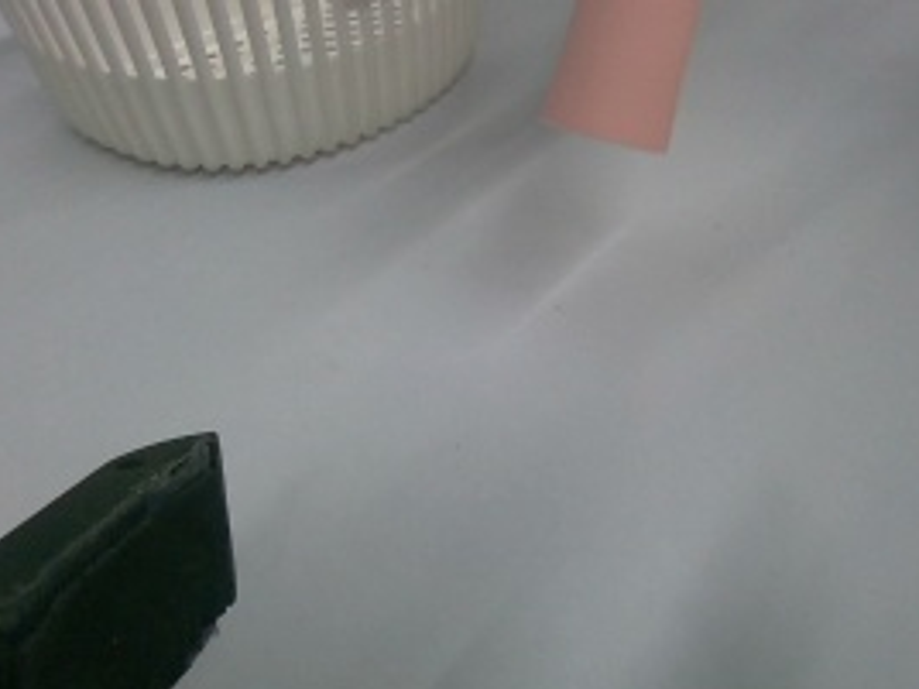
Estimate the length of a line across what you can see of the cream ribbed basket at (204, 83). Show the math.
Real span ≈ 12.2 cm
Edge pixels: (42, 85), (447, 85)
Apparent span = 447 − 42 = 405 px
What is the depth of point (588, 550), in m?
0.155
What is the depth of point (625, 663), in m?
0.140
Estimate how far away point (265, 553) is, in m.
0.151
